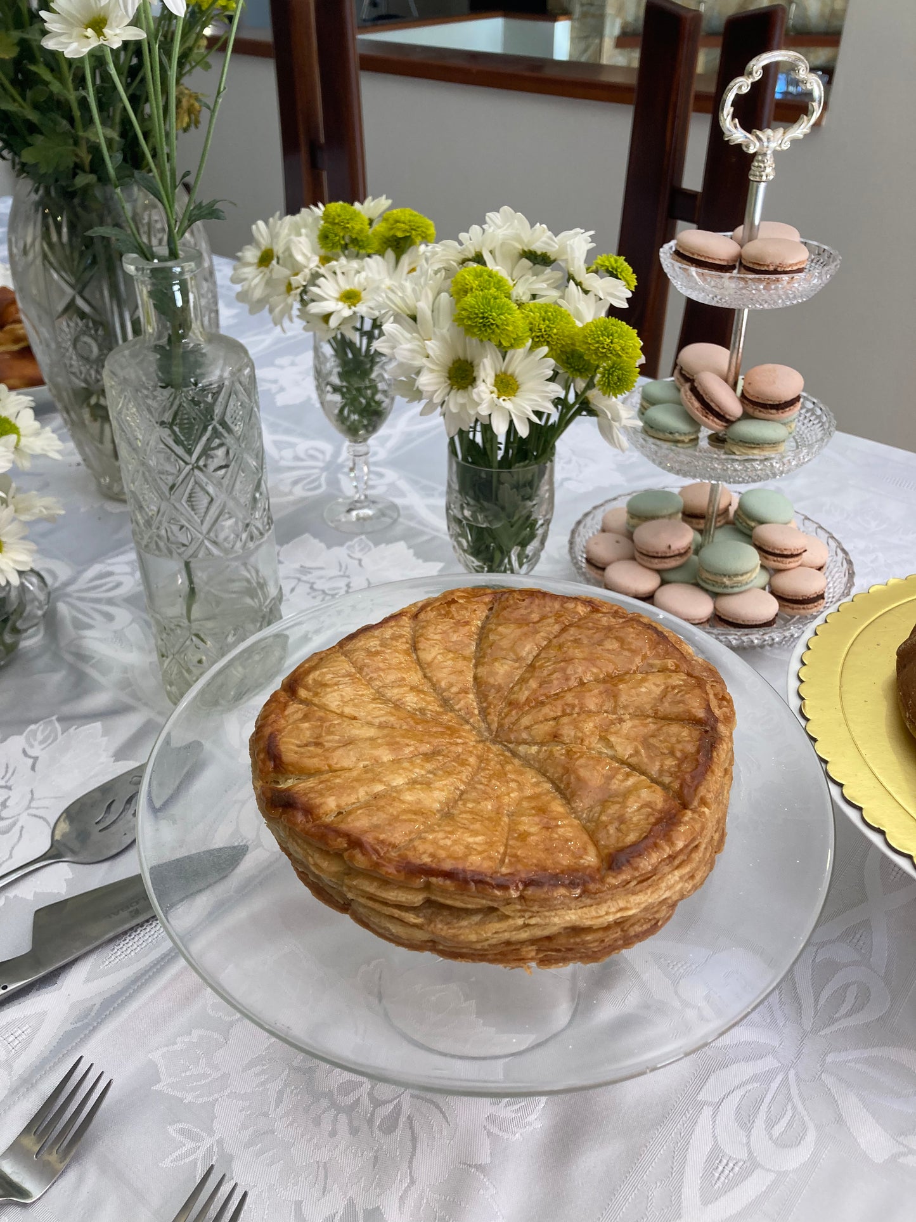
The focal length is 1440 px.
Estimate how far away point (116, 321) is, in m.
0.96
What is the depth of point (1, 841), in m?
0.79
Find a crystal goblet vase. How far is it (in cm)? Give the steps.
Location: (355, 419)
Opposite edges: (348, 334), (366, 532)
Apparent span = √((366 - 348)² + (532 - 334)²) = 199 px
Physical span ≈ 13.9 cm
Distance from the camera = focal length × physical span / apparent span = 1440 × 13.9 / 199 = 100.6 cm
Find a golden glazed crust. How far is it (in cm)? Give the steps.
Location: (501, 773)
Opposite edges: (255, 773), (728, 777)
Apparent span = √((728 - 255)² + (777 - 773)²) = 473 px
Physical span ≈ 22.4 cm
Distance from the camera = focal length × physical span / apparent span = 1440 × 22.4 / 473 = 68.2 cm
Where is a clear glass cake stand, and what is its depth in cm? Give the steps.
Location: (474, 1001)
Opposite edges: (142, 864), (806, 937)
Apparent span = √((806 - 142)² + (937 - 864)²) = 668 px
Physical span ≈ 31.0 cm
Distance from the camera = focal length × physical span / apparent span = 1440 × 31.0 / 668 = 66.8 cm
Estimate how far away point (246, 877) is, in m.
0.70
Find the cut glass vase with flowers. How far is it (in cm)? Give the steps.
Location: (513, 371)
Opposite edges: (494, 572), (523, 217)
Apparent span = √((523 - 494)² + (572 - 217)²) = 356 px
Physical span ≈ 20.1 cm
Distance from the camera = focal length × physical span / apparent span = 1440 × 20.1 / 356 = 81.3 cm
